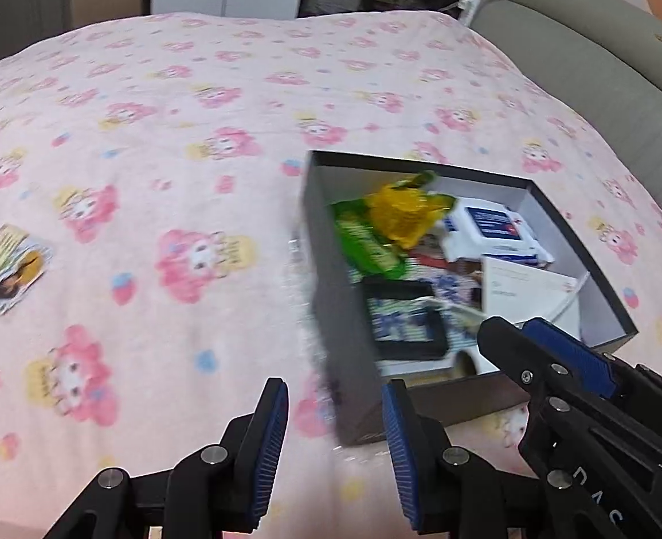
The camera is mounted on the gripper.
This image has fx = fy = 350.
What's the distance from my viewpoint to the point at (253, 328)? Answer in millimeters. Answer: About 286 millimeters.
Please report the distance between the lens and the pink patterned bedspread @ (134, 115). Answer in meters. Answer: Close to 0.450 meters.
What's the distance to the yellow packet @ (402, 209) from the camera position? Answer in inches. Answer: Roughly 12.1 inches from the viewpoint.
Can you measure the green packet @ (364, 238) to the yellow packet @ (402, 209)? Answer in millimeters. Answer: About 51 millimeters apart.
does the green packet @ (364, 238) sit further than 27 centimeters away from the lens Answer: yep
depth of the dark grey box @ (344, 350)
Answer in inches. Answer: I'd estimate 8.9 inches.
